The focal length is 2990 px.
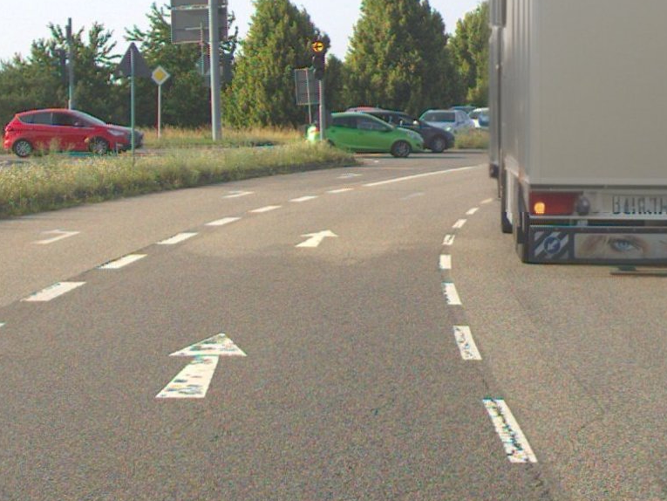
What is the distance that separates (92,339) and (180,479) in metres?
8.12

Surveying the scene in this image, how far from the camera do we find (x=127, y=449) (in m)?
14.0

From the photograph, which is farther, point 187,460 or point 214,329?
point 214,329

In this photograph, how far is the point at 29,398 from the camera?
16.6m

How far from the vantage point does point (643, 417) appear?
51.9ft

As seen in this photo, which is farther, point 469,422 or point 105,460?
point 469,422

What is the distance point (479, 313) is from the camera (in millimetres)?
23678

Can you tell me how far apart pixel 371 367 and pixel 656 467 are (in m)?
5.55

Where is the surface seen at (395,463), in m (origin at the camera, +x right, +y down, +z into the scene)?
(0.28, 0.95, 13.58)

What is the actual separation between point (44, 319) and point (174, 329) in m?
1.62

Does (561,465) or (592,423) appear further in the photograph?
(592,423)

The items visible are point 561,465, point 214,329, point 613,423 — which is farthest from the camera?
point 214,329

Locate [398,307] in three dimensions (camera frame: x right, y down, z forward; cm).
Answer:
(54, 46, 2451)

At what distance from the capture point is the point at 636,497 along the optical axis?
12247 millimetres

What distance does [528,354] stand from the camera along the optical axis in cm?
1963

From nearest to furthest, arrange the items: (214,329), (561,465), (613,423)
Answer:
(561,465)
(613,423)
(214,329)

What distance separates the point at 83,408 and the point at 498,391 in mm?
2476

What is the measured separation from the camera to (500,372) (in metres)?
18.3

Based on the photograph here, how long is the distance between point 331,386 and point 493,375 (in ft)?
3.86

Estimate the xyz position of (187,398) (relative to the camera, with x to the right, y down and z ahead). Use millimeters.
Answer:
(-804, 811, 16538)

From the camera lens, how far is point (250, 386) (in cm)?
1747

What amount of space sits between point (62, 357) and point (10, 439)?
194 inches

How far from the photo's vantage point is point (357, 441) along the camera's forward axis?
14387 millimetres
